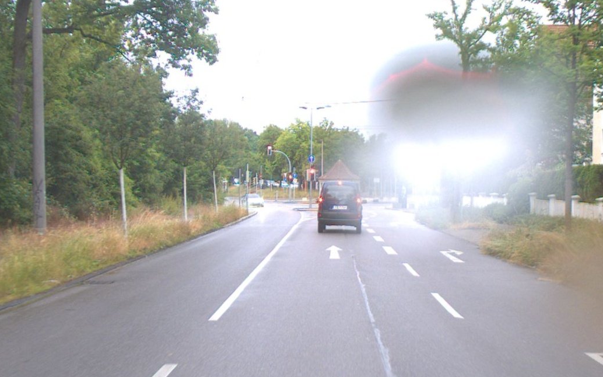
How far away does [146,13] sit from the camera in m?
36.0

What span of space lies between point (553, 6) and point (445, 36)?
68.2 ft

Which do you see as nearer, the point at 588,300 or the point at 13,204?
the point at 588,300

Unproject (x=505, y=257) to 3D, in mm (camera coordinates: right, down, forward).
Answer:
(5067, 1628, 23119)

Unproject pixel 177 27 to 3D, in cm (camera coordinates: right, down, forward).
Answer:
(-492, -608, 3783)

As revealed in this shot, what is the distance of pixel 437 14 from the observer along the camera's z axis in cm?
4335

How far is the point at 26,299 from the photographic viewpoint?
14829 millimetres

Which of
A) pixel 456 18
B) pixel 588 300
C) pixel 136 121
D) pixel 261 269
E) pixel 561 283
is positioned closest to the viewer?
pixel 588 300

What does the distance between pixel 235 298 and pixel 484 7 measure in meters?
33.6

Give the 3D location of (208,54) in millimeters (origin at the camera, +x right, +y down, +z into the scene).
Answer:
(-3703, -5103, 37892)

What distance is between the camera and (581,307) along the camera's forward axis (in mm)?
13661

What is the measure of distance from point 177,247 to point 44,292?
1281 cm

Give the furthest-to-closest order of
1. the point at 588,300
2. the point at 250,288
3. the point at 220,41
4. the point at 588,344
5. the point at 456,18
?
the point at 456,18, the point at 220,41, the point at 250,288, the point at 588,300, the point at 588,344

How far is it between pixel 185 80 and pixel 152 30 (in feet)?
7.78

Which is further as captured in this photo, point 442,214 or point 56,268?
point 442,214

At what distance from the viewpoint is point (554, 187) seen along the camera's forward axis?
1635 inches

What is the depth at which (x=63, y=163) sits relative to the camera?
4092 centimetres

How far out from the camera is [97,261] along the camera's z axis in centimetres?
2025

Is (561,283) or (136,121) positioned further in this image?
(136,121)

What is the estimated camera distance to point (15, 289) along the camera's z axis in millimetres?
15288

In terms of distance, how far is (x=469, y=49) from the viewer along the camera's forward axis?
1776 inches

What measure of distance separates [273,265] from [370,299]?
6406 mm

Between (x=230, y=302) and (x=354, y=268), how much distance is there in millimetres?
6414
